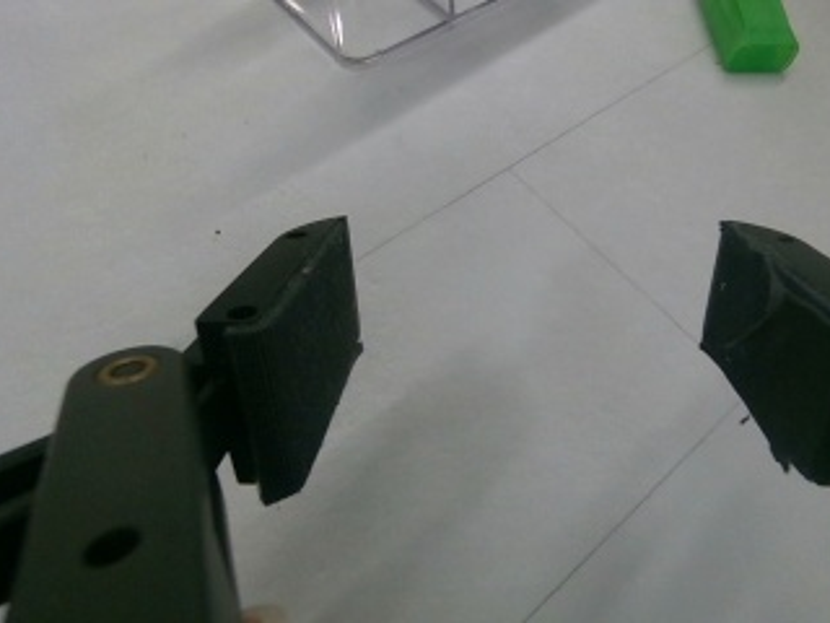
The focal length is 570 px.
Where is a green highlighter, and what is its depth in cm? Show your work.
Location: (756, 45)
Endpoints: (711, 36), (794, 36)
Apparent size = 794 - 711 = 83 px
True size ≈ 2.8 cm
Depth = focal length × true size / apparent size = 570 × 2.8 / 83 = 19.2 cm
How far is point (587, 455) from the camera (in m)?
0.131
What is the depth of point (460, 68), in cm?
19.2
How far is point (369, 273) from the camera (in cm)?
15.1
